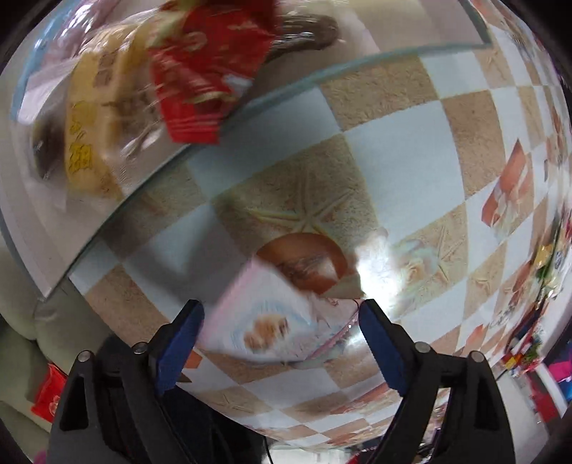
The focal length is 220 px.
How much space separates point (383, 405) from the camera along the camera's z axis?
22.4 cm

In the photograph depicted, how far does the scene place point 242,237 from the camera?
0.115 metres

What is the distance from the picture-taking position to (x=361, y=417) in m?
0.240

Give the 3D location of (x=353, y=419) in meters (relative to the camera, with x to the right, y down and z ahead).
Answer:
(0.109, 0.267, 0.242)

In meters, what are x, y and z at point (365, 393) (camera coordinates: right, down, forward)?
(0.100, 0.181, 0.206)

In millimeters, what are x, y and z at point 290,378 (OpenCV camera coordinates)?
(8, 124, 174)

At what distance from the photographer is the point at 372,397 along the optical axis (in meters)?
0.210

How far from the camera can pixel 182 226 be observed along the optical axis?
110 mm

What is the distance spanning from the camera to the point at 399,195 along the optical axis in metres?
0.108

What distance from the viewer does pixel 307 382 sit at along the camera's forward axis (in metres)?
0.180

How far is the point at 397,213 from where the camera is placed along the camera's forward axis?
0.113 metres

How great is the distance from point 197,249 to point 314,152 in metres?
0.080

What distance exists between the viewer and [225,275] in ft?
0.406
